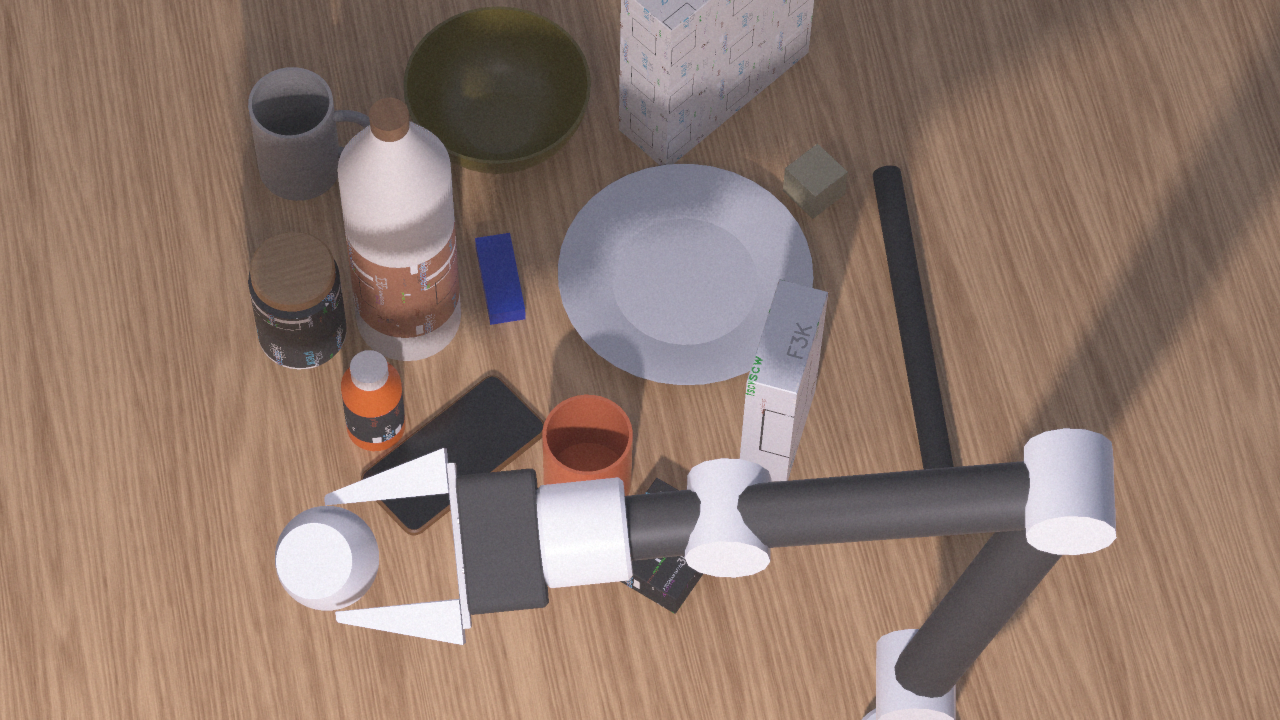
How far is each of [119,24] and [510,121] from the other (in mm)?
361

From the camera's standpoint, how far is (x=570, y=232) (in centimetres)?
274.6

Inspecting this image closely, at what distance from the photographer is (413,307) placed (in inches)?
103.48

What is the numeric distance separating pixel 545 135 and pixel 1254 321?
62.5 centimetres

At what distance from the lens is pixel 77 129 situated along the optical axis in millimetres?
2810

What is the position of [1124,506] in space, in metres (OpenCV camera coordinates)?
(0.396, 0.120, 2.652)

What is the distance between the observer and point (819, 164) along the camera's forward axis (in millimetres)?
2760

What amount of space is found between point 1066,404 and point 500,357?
1.551 feet

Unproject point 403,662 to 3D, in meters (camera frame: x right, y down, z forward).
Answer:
(-0.188, 0.240, 2.577)

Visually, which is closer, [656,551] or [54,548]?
[656,551]

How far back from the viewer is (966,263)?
275.9cm

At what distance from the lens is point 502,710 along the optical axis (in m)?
2.558

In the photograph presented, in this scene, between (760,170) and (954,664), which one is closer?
(954,664)

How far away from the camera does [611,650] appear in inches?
101.74

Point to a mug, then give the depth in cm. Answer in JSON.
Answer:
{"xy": [297, 132], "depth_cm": 280.7}

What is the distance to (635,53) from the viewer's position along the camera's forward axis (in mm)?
2690

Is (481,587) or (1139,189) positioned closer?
(481,587)

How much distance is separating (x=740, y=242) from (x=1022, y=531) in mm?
679

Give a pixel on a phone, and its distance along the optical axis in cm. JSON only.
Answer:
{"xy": [470, 441], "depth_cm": 266.2}
